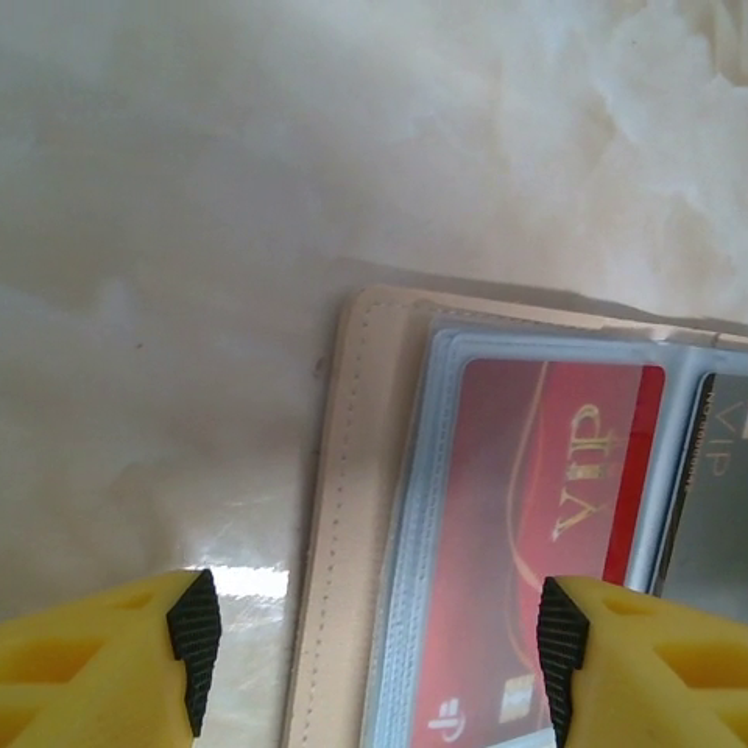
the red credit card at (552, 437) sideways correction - right by 1.4 in
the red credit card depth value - 4.9 in
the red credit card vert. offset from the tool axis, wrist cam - up by 0.3 in
